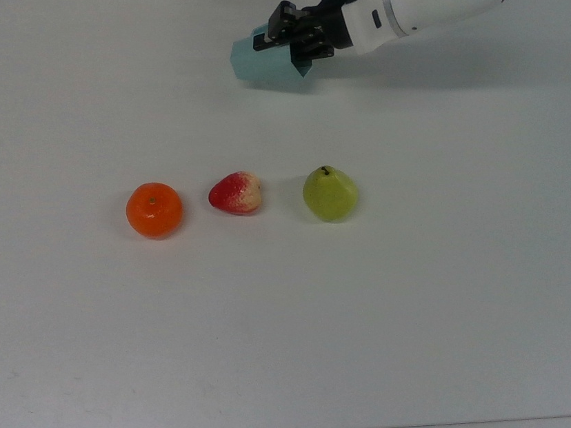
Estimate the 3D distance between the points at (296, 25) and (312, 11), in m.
0.03
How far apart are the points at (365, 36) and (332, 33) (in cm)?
8.1
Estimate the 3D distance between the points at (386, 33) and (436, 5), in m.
0.07
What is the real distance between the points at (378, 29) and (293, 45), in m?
0.17
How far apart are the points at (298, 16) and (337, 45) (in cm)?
6.4
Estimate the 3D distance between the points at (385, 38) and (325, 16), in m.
0.09
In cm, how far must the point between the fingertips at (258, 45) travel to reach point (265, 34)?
3.0
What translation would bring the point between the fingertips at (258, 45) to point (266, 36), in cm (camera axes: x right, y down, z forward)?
1.3, -0.6, -2.8
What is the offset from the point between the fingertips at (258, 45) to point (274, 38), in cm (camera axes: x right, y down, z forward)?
2.3, 0.0, -4.0
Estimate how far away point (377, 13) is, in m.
0.74
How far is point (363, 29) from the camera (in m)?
0.73
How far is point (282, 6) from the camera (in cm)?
81.0
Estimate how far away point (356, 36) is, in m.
0.73
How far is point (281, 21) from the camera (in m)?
0.82
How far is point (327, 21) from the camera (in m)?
0.80
